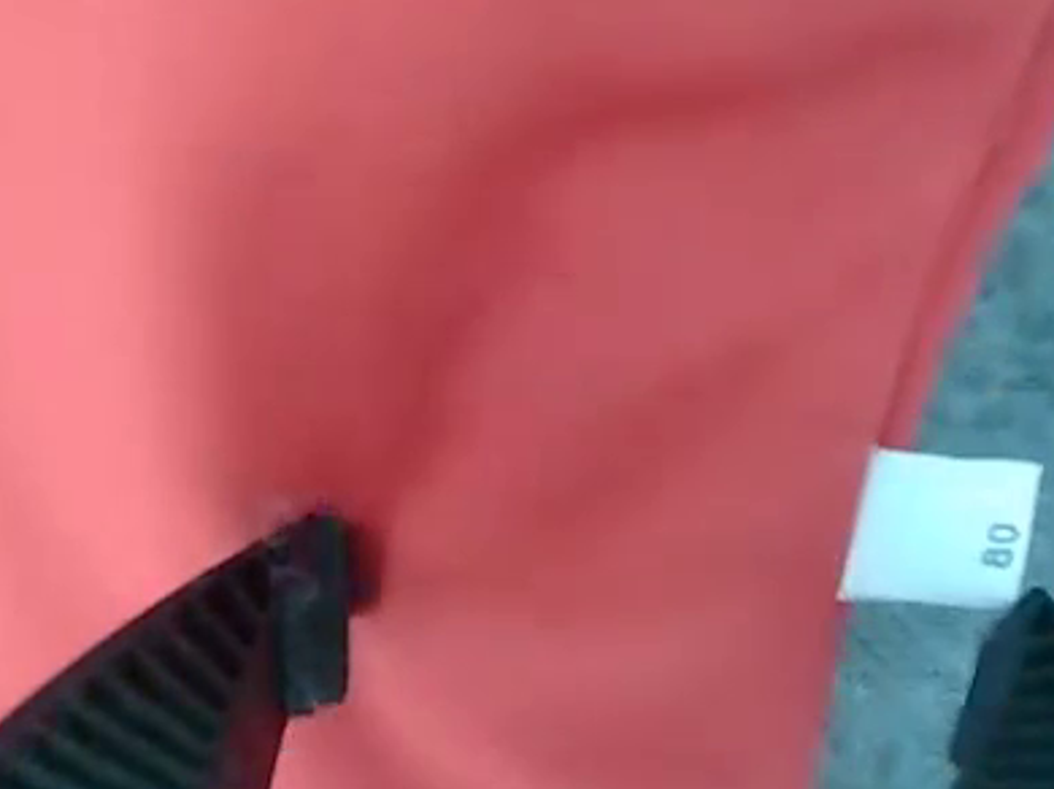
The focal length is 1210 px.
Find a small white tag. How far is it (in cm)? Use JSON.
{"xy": [939, 528], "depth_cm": 13.2}
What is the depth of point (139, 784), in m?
0.092
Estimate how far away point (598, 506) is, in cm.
12.9
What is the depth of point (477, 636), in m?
0.134
